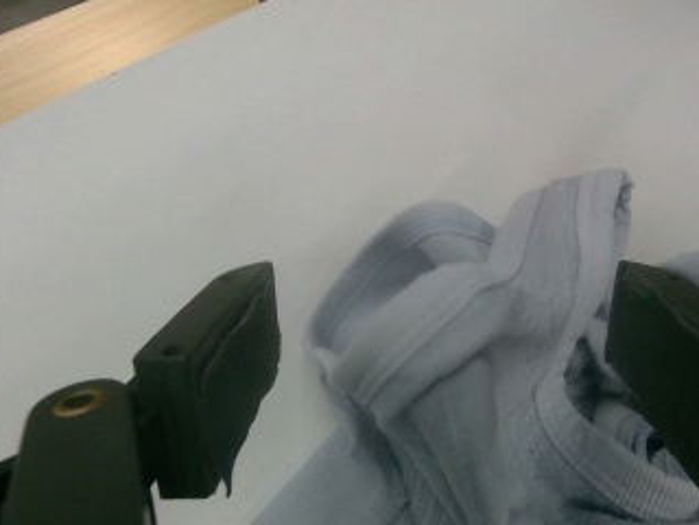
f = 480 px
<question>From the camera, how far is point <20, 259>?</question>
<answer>Roughly 9.4 inches from the viewpoint.</answer>
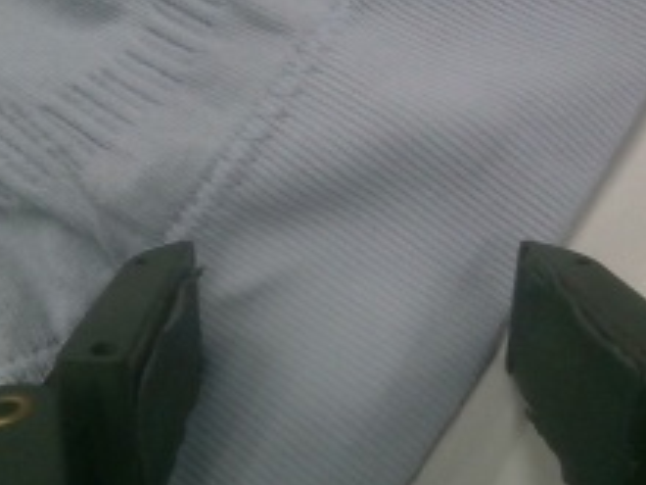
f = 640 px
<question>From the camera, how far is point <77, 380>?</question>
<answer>Roughly 2.5 inches from the viewpoint.</answer>
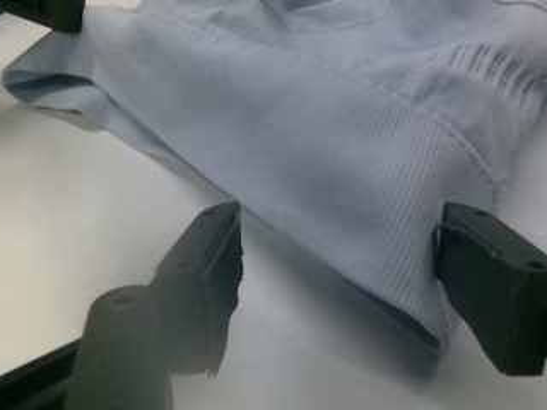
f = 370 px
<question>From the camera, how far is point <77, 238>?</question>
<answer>Roughly 7.1 inches from the viewpoint.</answer>
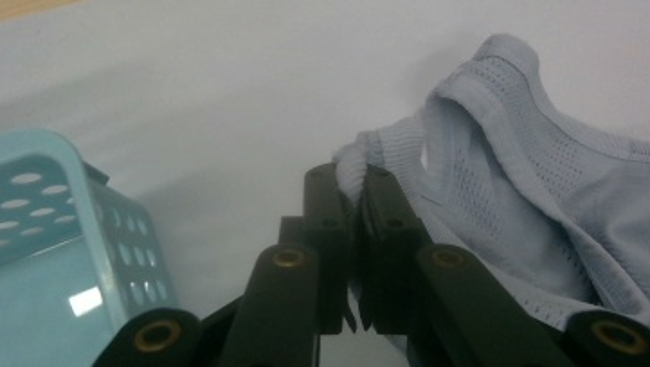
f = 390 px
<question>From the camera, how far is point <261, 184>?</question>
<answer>Roughly 8.1 inches from the viewpoint.</answer>
